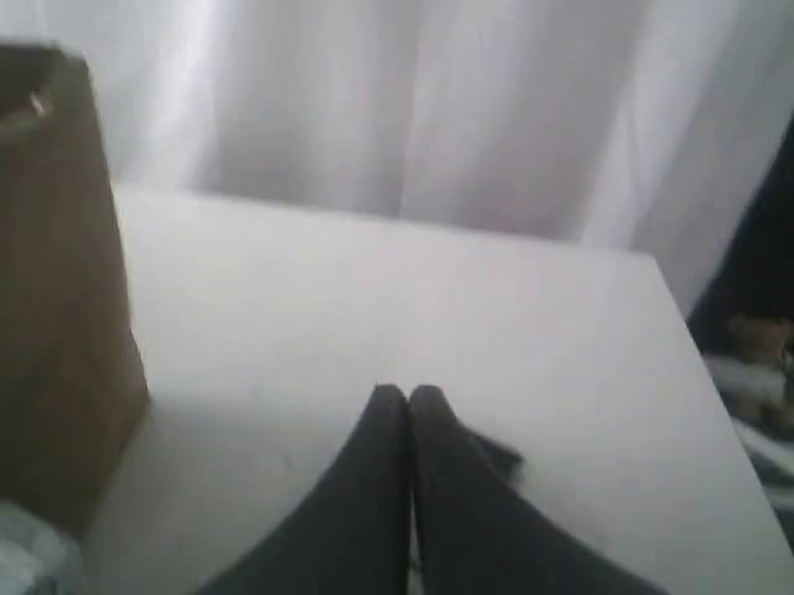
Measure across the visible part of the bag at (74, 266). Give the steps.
Physical span ≈ 26.5 cm
Edges: (74, 58), (74, 533)
Apparent span = 533 - 58 = 475 px
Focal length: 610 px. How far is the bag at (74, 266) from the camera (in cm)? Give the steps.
Distance from the camera = focal length · physical span / apparent span = 610 · 26.5 / 475 = 34.0 cm
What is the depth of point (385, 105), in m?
0.744
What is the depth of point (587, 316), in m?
0.609
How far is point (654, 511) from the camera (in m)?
0.426
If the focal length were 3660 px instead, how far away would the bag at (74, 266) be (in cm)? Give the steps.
Distance from the camera = focal length · physical span / apparent span = 3660 · 26.5 / 475 = 204.2 cm
